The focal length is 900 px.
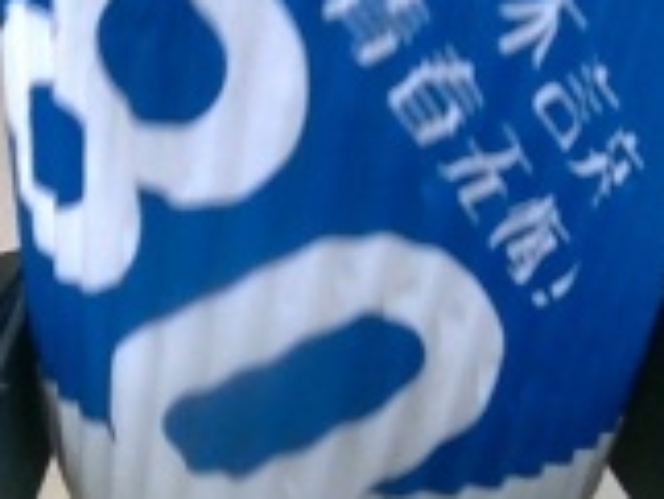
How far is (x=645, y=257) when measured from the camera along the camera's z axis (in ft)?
0.23

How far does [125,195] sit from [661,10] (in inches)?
1.45

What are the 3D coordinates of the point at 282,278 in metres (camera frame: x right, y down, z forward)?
(-0.004, 0.002, 0.062)

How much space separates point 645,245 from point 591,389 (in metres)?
0.01

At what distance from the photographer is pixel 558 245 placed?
0.06 m

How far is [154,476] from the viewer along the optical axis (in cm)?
7.1

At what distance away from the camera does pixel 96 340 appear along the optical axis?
6.8cm

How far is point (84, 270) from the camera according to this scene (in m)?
0.07

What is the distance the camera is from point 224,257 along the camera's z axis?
61 millimetres

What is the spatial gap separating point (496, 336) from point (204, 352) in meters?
0.02

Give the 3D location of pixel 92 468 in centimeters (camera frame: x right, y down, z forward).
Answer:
(-2.1, 1.9, 7.5)

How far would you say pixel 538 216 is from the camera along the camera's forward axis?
0.206 feet

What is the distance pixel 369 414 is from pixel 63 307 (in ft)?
0.08

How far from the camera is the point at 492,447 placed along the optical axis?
2.78 inches

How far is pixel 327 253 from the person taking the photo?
61 millimetres

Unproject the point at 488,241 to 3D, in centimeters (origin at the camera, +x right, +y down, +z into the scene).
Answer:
(1.0, -0.1, 6.2)
